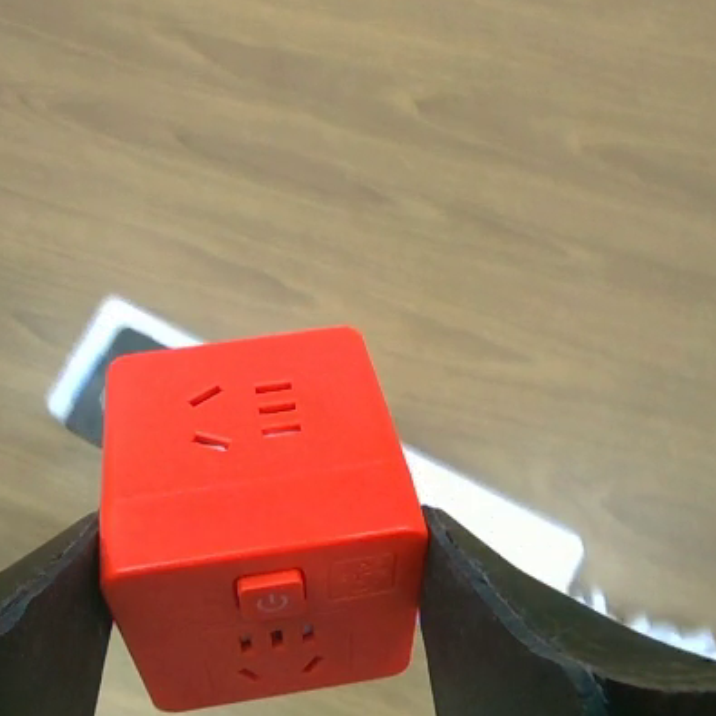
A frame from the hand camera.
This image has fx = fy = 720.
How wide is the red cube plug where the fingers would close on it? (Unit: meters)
roughly 0.057 metres
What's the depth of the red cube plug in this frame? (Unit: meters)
roughly 0.125 metres
